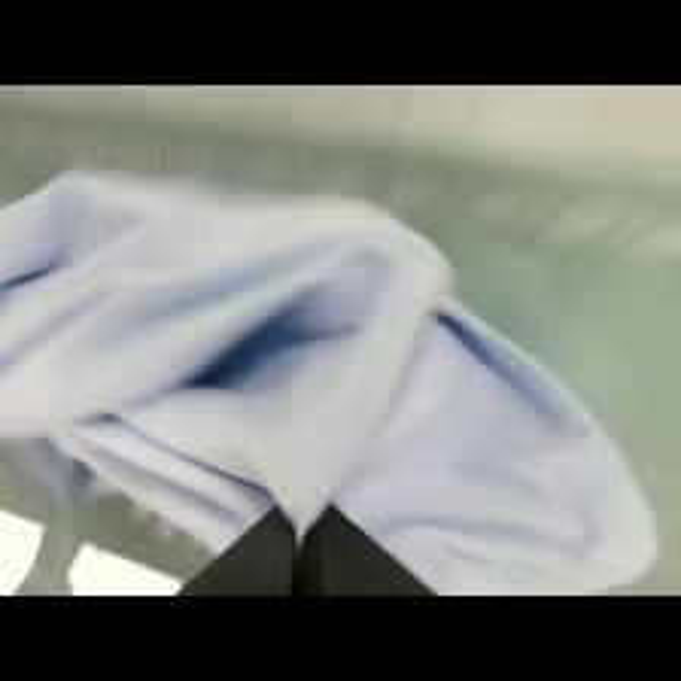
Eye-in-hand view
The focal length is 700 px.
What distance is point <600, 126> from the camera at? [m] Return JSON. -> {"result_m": 0.242}
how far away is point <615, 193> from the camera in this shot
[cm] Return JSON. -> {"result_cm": 24.7}
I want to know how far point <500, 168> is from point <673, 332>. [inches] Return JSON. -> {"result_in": 3.4}
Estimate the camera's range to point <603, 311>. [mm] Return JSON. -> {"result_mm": 260}
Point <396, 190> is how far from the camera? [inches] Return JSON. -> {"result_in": 11.0}
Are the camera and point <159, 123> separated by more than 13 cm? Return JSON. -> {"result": true}
